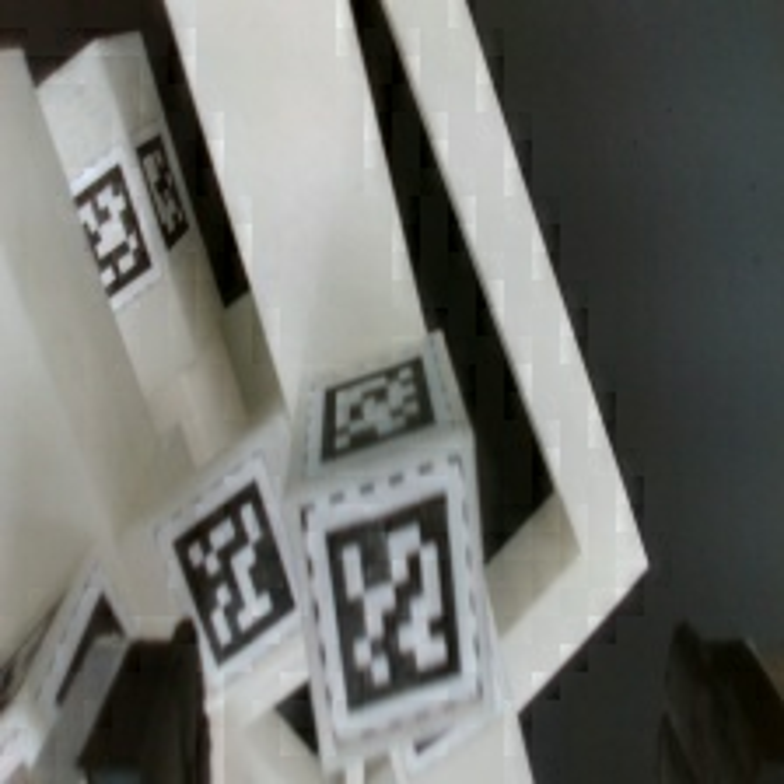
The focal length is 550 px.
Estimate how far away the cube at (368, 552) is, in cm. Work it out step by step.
Physical span ≈ 3.1 cm
Endpoints: (294, 562), (478, 539)
Apparent span = sqrt((478 - 294)^2 + (562 - 539)^2) = 185 px
Depth = focal length * physical span / apparent span = 550 * 3.1 / 185 = 9.2 cm
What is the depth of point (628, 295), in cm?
22.3
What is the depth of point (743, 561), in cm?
24.9
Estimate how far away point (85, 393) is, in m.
0.127
